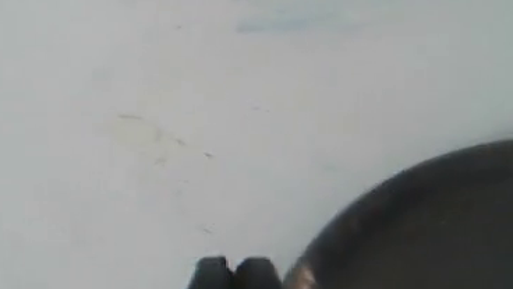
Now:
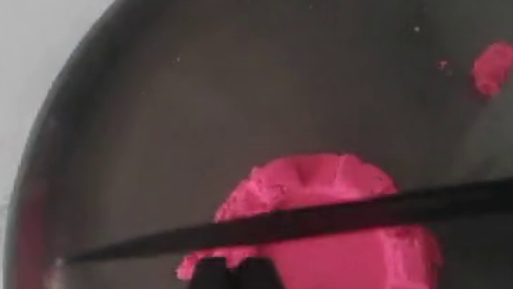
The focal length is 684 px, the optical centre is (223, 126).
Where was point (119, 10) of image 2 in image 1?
[341, 223]
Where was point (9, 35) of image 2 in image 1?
[247, 234]
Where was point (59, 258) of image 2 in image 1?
out of view
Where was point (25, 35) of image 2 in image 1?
[260, 236]
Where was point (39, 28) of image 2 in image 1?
[271, 231]
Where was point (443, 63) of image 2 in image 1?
out of view
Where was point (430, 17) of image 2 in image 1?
out of view
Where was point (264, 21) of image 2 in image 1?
[458, 243]
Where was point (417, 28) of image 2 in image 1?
out of view
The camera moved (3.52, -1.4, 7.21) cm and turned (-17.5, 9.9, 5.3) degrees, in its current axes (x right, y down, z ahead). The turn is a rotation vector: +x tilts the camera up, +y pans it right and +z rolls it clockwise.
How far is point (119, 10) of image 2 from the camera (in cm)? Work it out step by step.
In image 1: (341, 223)
Lens distortion: small
Without the rotation = (341, 223) rotated by (17.5, -9.9, -5.3) degrees = (220, 7)
Parallax in x = 220 - 119 = 101 px
Pixels from centre = 220 - 223 = -3 px
Depth = (focal length * move right - pixels from centre * move ahead) / parallax = (684 * 3.52 - (-3) * 7.21) / 101 = (2407.68 - (-21.63)) / 101 = 2429.31 / 101 = 24.1 cm
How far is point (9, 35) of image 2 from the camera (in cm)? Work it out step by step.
In image 1: (247, 234)
Lens distortion: small
Without the rotation = (247, 234) rotated by (17.5, -9.9, -5.3) degrees = (128, 26)
Parallax in x = 128 - 9 = 119 px
Pixels from centre = 128 - 223 = -95 px
Depth = (focal length * move right - pixels from centre * move ahead) / parallax = (684 * 3.52 - (-95) * 7.21) / 119 = (2407.68 - (-684.95)) / 119 = 3092.63 / 119 = 26.0 cm
